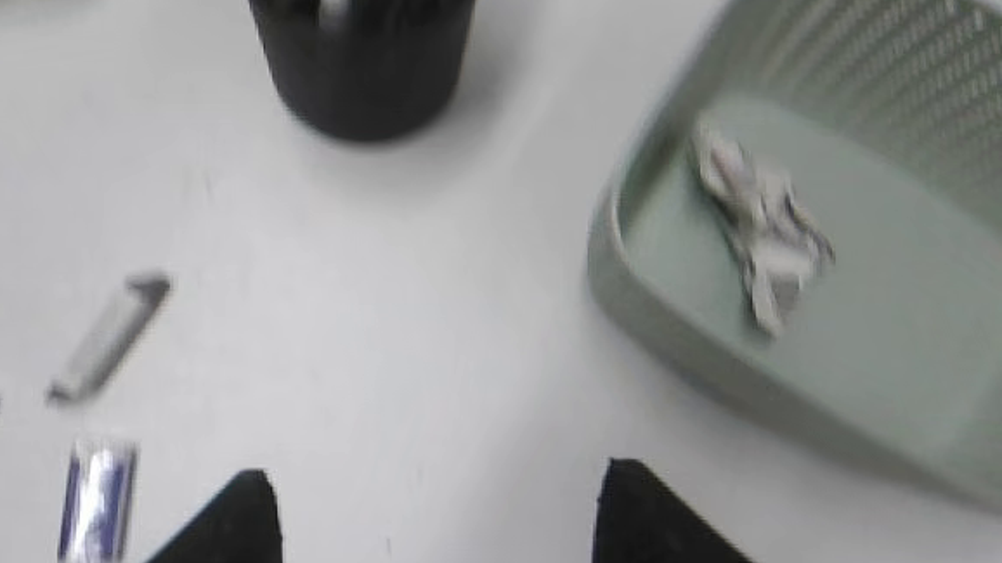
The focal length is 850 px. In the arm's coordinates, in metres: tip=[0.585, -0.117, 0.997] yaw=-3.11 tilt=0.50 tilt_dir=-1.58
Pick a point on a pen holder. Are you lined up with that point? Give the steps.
Pen holder: pixel (356, 82)
Where the gripper would land: (421, 458)
Gap right in the picture ~ -0.022 m
Gap up in the picture ~ 0.132 m
Picture right, in the arm's axes = (cos(yaw), sin(yaw)) = (cos(-3.11), sin(-3.11)) = (-1.000, -0.032)
Picture up, in the arm's axes = (-sin(yaw), cos(yaw)) = (0.032, -1.000)
Move = gap right * picture right + gap up * picture up = -0.022 * (-1.000, -0.032) + 0.132 * (0.032, -1.000) = (0.026, -0.131) m
New position = tip + move = (0.585, -0.117) + (0.026, -0.131) = (0.611, -0.248) m
Length of the move = sqrt(0.026**2 + (-0.131)**2) = 0.134 m
Lined up (within 0.02 m)? 0.134 >= 0.02, so no
